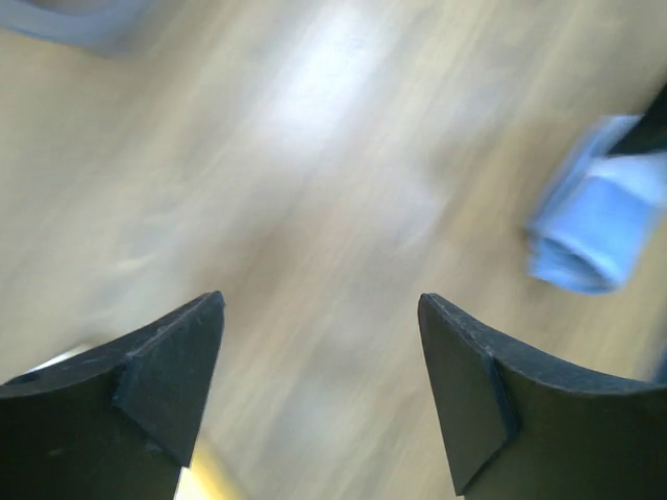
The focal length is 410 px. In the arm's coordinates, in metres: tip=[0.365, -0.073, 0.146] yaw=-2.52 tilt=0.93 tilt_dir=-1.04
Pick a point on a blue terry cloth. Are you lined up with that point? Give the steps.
Blue terry cloth: pixel (594, 221)
Where the gripper would land if it went straight down: (304, 285)
Error right in the image ≈ 0.193 m
Error up in the image ≈ 0.043 m
Image right, in the arm's axes = (cos(yaw), sin(yaw)) = (cos(-2.52), sin(-2.52)) = (-0.813, -0.582)
Image up, in the arm's axes = (-sin(yaw), cos(yaw)) = (0.582, -0.813)
Move = error right · image right + error up · image up = 0.193 · (-0.813, -0.582) + 0.043 · (0.582, -0.813) = (-0.132, -0.147) m
Target = tip + move = (0.365, -0.073) + (-0.132, -0.147) = (0.233, -0.220) m
Length of the move = √((-0.132)² + (-0.147)²) = 0.198 m
Lined up (within 0.02 m)? 0.198 ≥ 0.02, so no
